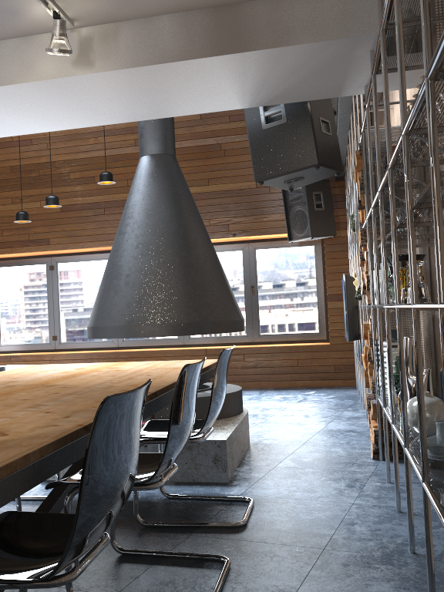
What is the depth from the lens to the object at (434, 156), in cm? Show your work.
Edge pixels: (432, 134), (436, 179)
Actual size across the view ≈ 20.5 cm
Size in pixels = sqrt((436 - 432)^2 + (179 - 134)^2) = 45 px
Focal length ≈ 680 px
Depth = focal length * actual size / size in pixels = 680 * 20.5 / 45 = 309.8 cm
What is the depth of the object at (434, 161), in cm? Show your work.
Edge pixels: (429, 141), (434, 185)
Actual size across the view ≈ 20.9 cm
Size in pixels = sqrt((434 - 429)^2 + (185 - 141)^2) = 44 px
Depth = focal length * actual size / size in pixels = 680 * 20.9 / 44 = 323.0 cm
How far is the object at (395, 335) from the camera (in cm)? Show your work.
Edge pixels: (362, 333), (413, 340)
Actual size across the view ≈ 33.1 cm
Size in pixels = sqrt((413 - 362)^2 + (340 - 333)^2) = 51 px
Depth = focal length * actual size / size in pixels = 680 * 33.1 / 51 = 441.3 cm
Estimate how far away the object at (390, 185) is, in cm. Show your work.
Edge pixels: (389, 166), (399, 207)
Actual size across the view ≈ 25.2 cm
Size in pixels = sqrt((399 - 389)^2 + (207 - 166)^2) = 42 px
Depth = focal length * actual size / size in pixels = 680 * 25.2 / 42 = 408.0 cm
